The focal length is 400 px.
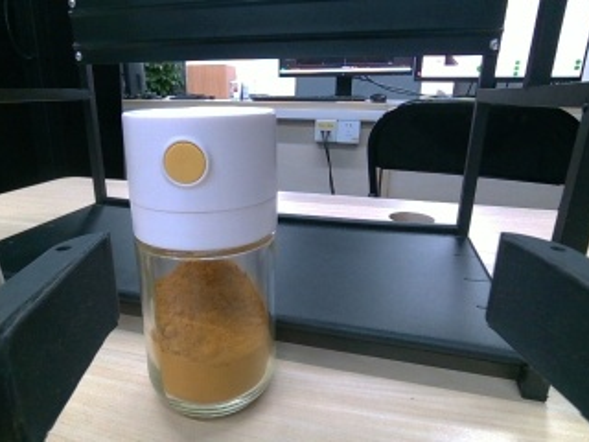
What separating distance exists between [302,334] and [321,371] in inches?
1.01

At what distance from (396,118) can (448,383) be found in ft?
2.724

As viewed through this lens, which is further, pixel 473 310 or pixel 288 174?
pixel 288 174

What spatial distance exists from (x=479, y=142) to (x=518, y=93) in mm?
119

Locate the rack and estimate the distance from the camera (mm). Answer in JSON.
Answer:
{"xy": [391, 267], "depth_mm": 313}

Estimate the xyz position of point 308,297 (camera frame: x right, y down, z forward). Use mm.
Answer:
(8, 50, 261)

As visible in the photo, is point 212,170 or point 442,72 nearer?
point 212,170

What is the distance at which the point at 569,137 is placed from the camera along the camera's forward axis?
0.879 m

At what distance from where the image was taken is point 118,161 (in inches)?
62.56

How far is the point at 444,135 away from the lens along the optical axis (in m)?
0.954

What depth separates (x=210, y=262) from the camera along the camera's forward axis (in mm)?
153

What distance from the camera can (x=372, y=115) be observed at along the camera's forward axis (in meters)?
1.537

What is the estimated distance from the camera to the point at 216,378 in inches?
6.95

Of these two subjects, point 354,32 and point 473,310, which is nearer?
point 473,310

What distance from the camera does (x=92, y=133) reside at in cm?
48.8

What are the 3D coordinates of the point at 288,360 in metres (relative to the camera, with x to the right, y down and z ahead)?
(-0.004, 0.081, 0.234)

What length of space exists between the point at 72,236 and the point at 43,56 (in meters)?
1.322

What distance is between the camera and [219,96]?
12.928 feet
